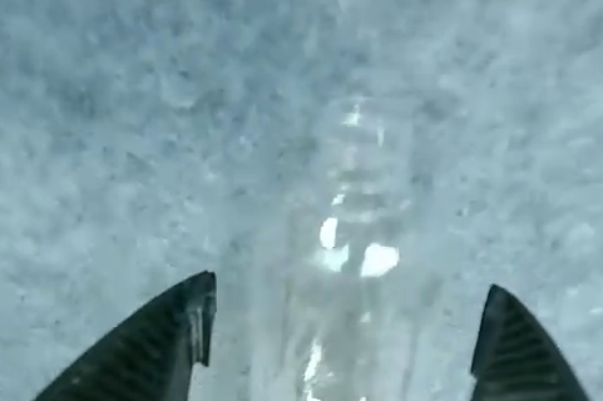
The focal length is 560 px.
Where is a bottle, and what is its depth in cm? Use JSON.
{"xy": [345, 293], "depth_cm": 14.9}
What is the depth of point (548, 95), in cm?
12.0
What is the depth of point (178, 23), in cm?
11.9
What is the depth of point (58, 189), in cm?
14.1
